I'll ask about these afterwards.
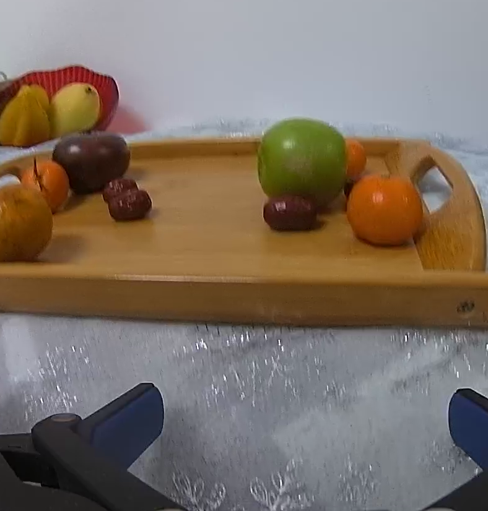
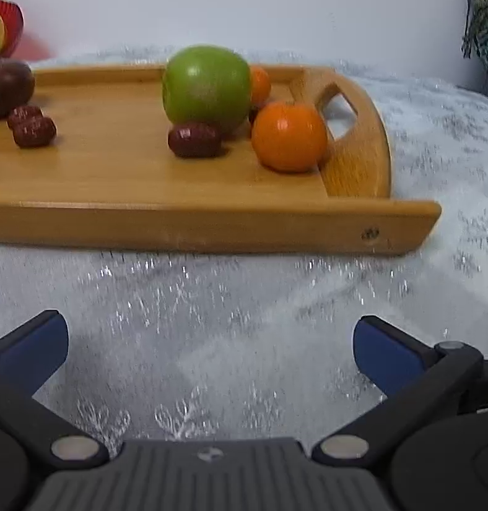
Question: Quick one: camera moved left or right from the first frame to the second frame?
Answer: Right.

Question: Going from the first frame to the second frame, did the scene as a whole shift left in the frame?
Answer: Yes.

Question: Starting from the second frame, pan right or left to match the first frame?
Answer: Left.

